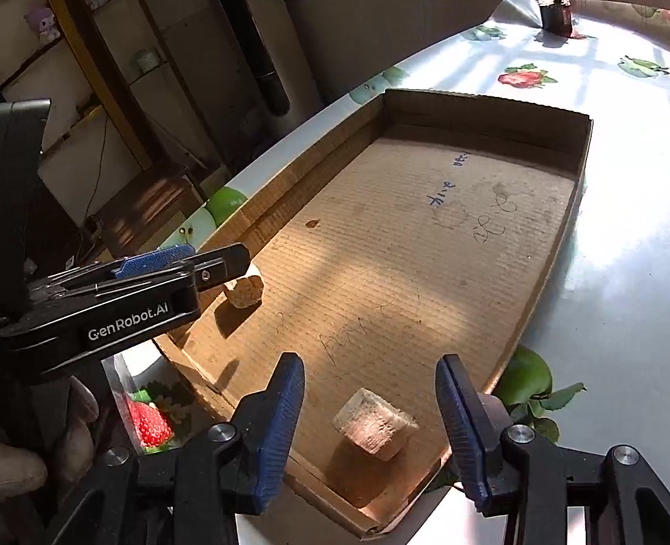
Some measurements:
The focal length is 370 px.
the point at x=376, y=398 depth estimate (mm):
146
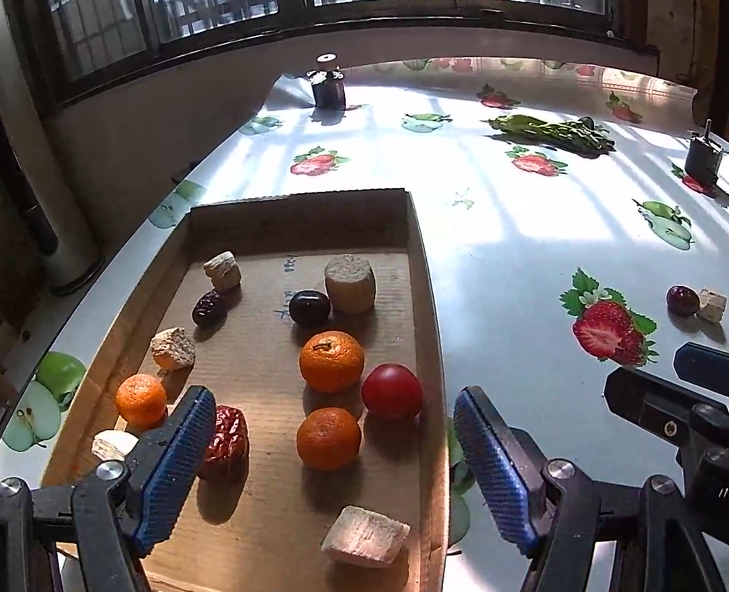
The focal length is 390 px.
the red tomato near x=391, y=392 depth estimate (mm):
187
